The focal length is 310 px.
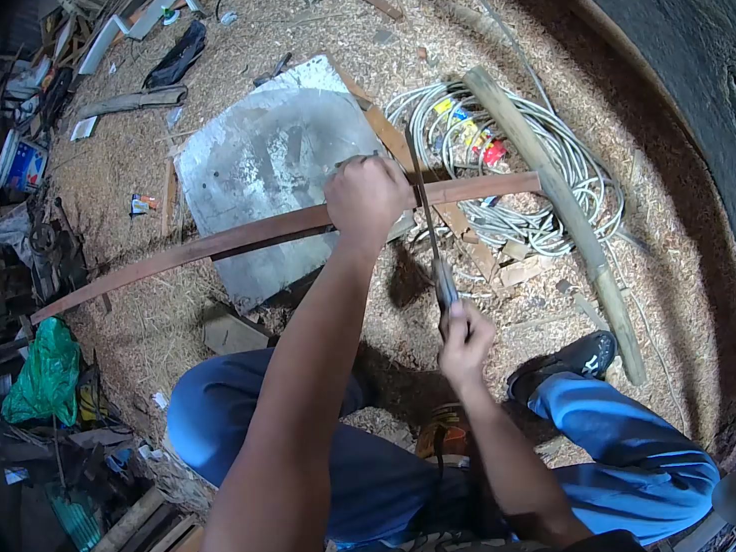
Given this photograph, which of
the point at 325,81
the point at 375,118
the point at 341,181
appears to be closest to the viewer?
the point at 341,181

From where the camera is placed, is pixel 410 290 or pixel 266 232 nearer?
pixel 266 232

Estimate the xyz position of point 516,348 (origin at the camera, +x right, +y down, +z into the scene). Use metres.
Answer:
(0.319, 0.158, 0.601)

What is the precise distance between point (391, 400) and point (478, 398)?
0.332 metres

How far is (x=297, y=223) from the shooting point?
42.1 centimetres

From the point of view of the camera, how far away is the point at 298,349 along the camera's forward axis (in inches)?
9.62

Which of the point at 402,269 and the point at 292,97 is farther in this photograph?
the point at 402,269

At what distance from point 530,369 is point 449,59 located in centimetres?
70.8

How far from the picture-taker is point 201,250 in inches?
16.88

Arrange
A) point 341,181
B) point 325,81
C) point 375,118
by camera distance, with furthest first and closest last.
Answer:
point 375,118
point 325,81
point 341,181

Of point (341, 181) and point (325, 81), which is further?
point (325, 81)

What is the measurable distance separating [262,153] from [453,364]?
0.401 m

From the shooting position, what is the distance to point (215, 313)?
69.2 centimetres

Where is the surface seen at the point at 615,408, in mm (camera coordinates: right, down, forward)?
(403, 222, 352)

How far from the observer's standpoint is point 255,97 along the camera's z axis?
41.7 cm

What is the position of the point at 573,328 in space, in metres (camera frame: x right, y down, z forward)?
(0.445, 0.114, 0.559)

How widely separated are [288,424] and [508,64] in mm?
725

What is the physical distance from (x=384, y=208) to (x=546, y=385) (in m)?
0.458

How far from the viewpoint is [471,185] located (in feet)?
1.321

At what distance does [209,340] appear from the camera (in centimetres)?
71.3

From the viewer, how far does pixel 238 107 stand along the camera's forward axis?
0.422m

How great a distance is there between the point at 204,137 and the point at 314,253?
28.5 centimetres

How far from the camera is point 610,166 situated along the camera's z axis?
446mm
